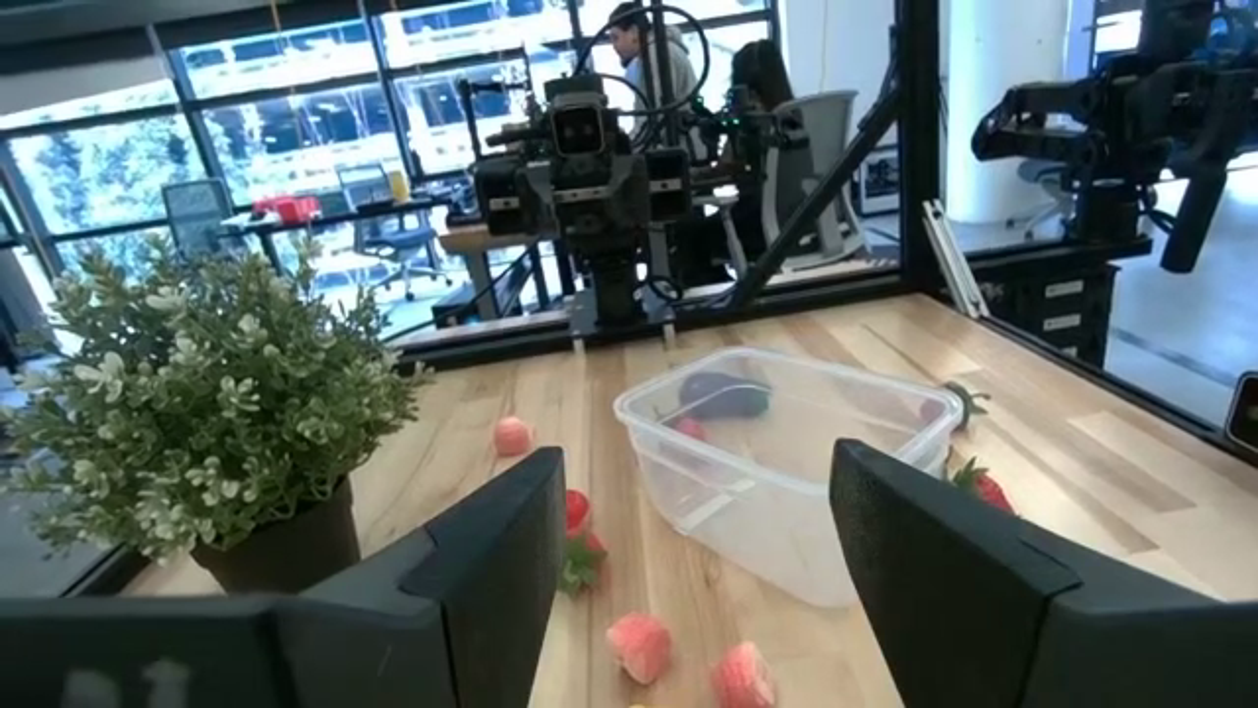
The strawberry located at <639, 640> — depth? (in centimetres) Approximately 29.5 centimetres.
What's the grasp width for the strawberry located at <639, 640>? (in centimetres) Maybe 2.7 centimetres.
